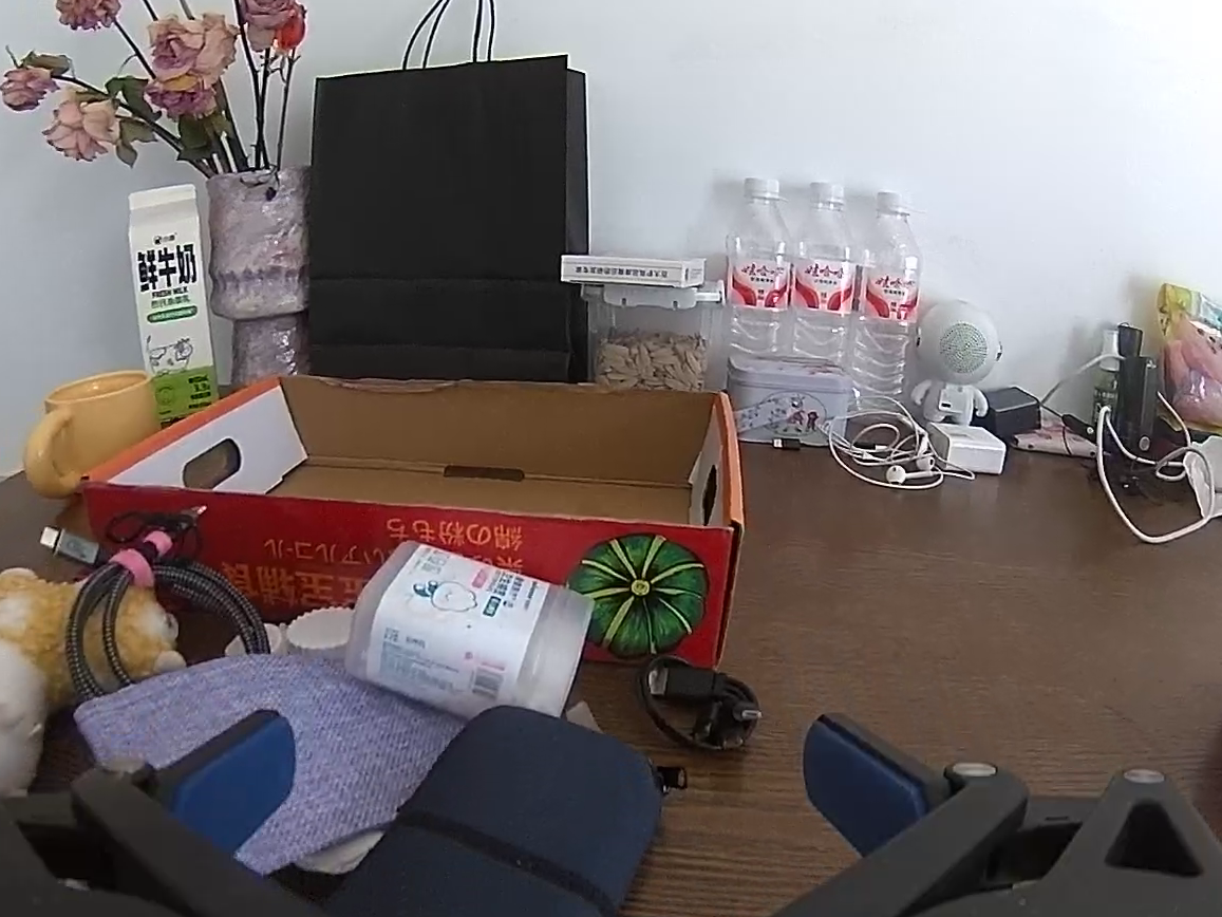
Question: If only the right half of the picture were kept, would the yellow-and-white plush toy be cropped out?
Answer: Yes.

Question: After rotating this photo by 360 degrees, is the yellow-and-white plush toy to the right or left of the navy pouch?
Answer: Left.

